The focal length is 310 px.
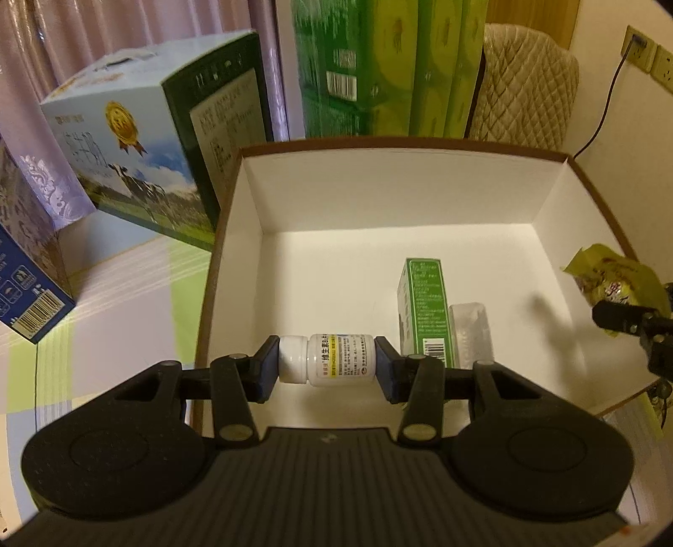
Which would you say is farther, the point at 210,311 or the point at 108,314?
the point at 108,314

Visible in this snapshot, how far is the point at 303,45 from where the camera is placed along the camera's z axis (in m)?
0.236

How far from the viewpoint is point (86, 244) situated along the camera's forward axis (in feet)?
1.123

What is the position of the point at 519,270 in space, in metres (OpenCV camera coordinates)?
(0.214, 0.004, 0.307)

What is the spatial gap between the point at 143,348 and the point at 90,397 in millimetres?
87

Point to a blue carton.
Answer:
[30, 278]

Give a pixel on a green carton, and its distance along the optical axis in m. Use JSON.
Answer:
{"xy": [423, 312], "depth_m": 0.223}

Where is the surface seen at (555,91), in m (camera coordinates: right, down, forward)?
(0.497, -0.386, 0.471)

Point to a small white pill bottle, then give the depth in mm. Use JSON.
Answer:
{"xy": [332, 360], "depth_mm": 135}

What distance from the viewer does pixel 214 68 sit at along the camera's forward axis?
19.8cm

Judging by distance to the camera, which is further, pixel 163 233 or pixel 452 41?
pixel 163 233

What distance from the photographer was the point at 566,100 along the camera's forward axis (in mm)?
496

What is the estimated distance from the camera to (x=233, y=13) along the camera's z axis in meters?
0.773

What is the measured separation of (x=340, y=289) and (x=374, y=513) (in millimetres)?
262

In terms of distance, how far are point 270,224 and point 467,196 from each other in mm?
211

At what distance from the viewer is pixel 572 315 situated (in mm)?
267

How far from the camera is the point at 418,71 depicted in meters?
0.260

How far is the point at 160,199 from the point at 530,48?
2.108 ft

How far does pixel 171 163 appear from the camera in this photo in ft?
0.744

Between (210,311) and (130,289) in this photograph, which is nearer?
(210,311)

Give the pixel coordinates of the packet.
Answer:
(614, 282)
